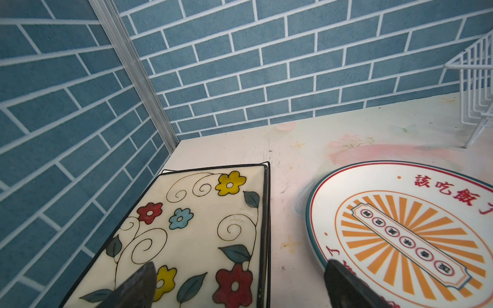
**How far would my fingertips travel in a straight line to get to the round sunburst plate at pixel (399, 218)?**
8.9in

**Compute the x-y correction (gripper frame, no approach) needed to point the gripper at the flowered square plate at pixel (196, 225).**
left: 2.2in, then down: 3.2in

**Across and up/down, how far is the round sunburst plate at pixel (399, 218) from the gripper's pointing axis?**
right: 7.7in, then down: 2.2in

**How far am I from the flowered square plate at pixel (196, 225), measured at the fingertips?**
6.0in

